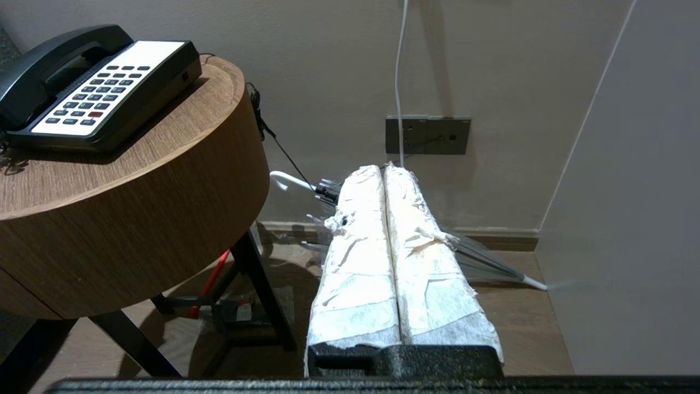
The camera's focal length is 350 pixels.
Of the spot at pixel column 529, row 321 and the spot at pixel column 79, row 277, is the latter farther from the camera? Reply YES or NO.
NO
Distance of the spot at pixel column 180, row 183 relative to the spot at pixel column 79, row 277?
~5.5 inches
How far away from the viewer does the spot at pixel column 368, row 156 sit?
~32.4 inches
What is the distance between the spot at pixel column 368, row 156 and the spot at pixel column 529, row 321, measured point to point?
~21.5 inches
